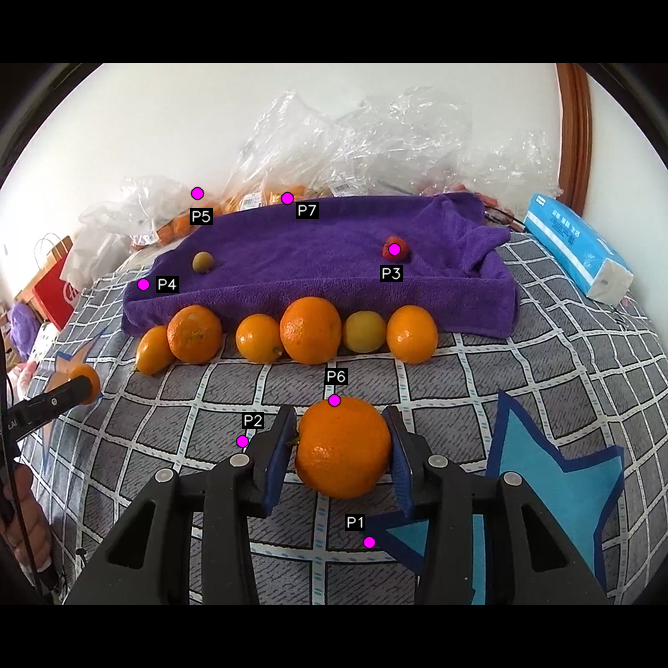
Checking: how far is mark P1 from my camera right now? 83 mm
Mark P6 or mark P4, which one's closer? mark P6
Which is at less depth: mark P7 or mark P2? mark P2
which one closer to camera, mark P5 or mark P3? mark P3
